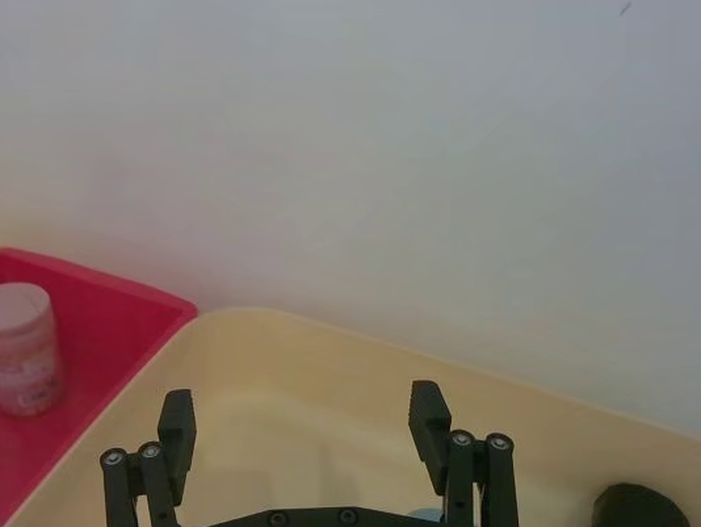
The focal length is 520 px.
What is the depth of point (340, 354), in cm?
35.0
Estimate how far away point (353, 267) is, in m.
0.389
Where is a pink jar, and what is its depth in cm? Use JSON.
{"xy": [9, 318], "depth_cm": 31.0}
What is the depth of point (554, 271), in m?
0.335
